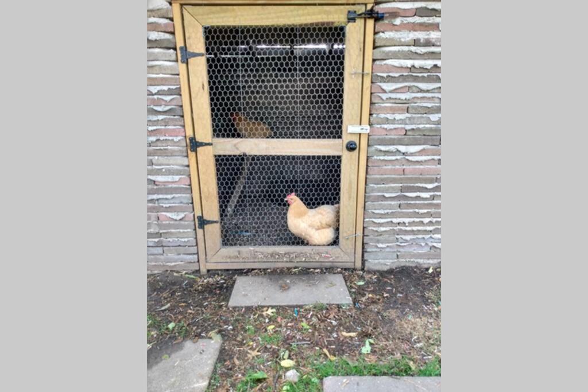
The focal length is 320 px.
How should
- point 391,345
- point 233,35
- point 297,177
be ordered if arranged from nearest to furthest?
point 391,345
point 233,35
point 297,177

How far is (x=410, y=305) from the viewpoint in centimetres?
235

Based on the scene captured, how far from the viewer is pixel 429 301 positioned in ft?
7.82

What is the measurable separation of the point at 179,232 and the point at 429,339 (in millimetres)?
2013

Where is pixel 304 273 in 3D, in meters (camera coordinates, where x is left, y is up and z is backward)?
(-0.08, -0.65, -2.69)

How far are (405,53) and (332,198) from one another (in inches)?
49.1

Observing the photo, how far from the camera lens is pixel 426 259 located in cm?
272

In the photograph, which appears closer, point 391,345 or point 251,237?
point 391,345

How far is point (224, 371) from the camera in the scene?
1828 millimetres

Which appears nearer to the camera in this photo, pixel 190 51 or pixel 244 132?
pixel 190 51

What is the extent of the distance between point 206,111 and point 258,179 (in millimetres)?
789

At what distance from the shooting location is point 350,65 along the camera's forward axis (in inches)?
88.0

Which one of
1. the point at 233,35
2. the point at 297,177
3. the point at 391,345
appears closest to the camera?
the point at 391,345

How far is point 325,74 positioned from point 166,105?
1.24 m

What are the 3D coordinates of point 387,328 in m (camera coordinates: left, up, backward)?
(-0.63, -0.89, -2.14)

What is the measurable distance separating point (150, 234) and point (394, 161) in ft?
6.78

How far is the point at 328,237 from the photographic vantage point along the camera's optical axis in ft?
8.86

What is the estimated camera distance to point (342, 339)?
2.04 metres

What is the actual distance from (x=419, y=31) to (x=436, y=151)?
33.8 inches

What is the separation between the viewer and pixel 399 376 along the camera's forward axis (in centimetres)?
178

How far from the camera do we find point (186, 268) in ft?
9.01

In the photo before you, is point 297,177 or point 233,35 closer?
point 233,35

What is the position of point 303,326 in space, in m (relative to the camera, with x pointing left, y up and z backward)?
(-0.06, -0.88, -2.14)
